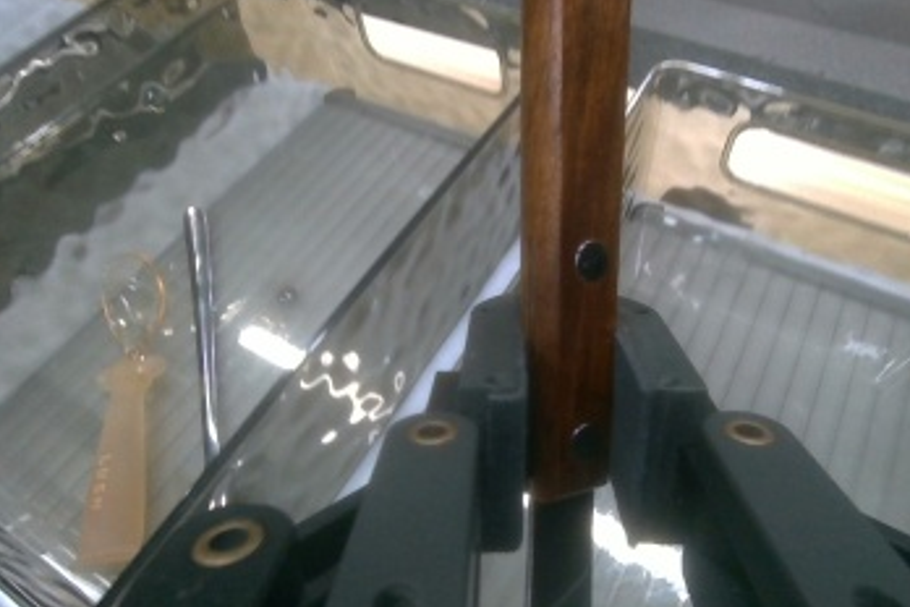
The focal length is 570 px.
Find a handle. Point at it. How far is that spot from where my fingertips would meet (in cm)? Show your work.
Where the fingertips would meet: pixel (554, 337), depth ≈ 11.2 cm
Handle: pixel (111, 537), depth ≈ 19.1 cm
Forward = object depth − fingertip depth = 19.1 − 11.2 = 7.9 cm
Right of the fingertips ≈ -14.3 cm
Down from the fingertips ≈ 7.2 cm
Total distance = √(forward² + right² + down²) = √(7.9² + (-14.3)² + 7.2²) = 17.9 cm
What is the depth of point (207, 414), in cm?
22.6
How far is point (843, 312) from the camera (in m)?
0.237
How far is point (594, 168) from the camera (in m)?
0.077
